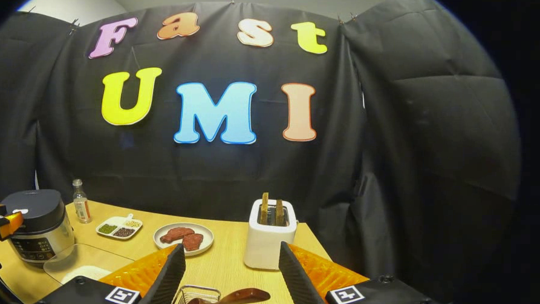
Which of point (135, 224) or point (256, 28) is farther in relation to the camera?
point (256, 28)

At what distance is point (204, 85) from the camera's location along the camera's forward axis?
78.7 centimetres

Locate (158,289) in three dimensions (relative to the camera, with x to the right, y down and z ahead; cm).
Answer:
(-5.2, 7.9, 6.1)

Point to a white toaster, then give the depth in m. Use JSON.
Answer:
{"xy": [270, 234], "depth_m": 0.399}

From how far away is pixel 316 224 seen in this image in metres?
0.901

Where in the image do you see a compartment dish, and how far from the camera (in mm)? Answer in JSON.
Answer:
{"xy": [120, 226], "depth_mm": 500}

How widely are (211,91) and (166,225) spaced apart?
25.76 inches

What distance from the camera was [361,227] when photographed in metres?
0.719

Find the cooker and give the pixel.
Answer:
(37, 225)

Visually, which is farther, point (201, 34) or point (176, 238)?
point (201, 34)

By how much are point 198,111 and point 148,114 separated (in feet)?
0.770

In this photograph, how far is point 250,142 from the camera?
2.728 feet

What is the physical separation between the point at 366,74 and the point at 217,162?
2.956ft

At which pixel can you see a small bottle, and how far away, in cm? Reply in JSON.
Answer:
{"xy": [81, 201], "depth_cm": 43.7}

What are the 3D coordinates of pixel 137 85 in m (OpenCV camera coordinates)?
(-0.604, -0.381, 0.708)

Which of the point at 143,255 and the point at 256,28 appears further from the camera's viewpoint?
the point at 256,28

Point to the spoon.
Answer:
[221,302]

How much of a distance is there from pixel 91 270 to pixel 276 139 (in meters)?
0.875

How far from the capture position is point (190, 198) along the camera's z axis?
782 mm

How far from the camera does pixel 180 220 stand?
66.3 centimetres

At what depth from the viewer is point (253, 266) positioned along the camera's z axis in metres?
0.422

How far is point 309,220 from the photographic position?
0.907 meters
